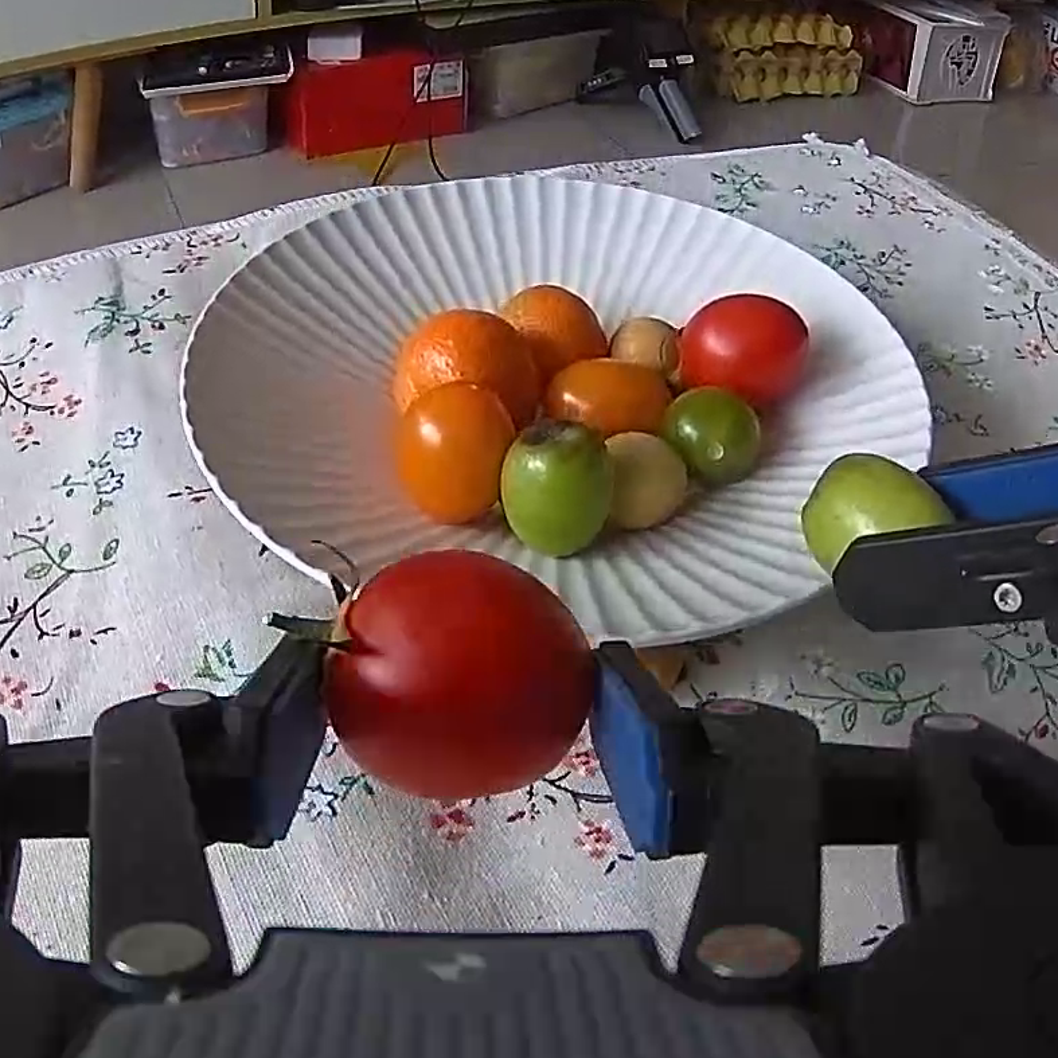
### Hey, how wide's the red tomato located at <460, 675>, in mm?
Just about 36 mm.

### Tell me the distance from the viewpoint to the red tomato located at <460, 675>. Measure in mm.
133 mm or so.

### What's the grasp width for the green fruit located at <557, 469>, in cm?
Close to 2.7 cm.

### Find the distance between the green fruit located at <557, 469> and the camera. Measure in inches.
Looks like 9.1 in.

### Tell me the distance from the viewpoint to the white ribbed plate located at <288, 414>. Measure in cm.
I'd say 27.8 cm.

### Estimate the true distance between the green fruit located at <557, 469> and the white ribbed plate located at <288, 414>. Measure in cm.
Best guess: 8.6 cm.

